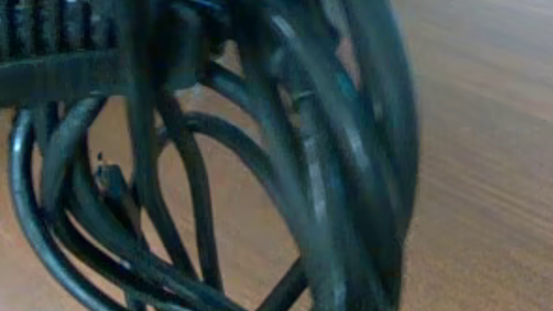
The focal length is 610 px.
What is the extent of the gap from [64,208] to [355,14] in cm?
8.9

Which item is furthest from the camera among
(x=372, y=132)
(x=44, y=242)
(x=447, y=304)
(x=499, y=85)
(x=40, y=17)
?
(x=499, y=85)

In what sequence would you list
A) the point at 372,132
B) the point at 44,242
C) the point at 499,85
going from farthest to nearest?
the point at 499,85, the point at 44,242, the point at 372,132

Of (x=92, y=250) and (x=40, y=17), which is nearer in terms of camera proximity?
(x=40, y=17)

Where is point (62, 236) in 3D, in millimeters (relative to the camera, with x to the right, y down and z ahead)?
(-53, 20, 151)

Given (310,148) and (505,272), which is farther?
(505,272)

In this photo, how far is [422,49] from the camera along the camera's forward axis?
62.4cm

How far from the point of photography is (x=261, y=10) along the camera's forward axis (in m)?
0.107

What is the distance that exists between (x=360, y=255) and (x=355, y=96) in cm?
2.7

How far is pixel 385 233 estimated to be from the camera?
102 millimetres

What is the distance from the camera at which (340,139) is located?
9.9cm

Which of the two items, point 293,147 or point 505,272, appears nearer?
point 293,147

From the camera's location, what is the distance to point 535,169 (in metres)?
0.488

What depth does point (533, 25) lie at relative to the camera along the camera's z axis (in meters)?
0.599

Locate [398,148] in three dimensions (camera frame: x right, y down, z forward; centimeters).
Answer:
(2.0, -0.1, 10.1)

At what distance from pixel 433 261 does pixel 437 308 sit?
4.0 centimetres

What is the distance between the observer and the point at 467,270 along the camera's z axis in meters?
0.446

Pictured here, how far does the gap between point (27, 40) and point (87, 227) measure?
49 mm

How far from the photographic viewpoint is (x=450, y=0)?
66.0 cm

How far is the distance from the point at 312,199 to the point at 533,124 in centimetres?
46.9

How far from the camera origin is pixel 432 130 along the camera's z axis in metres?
0.548

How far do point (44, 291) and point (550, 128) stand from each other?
47.2 cm

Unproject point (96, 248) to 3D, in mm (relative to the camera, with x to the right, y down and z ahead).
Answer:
(-45, 23, 152)
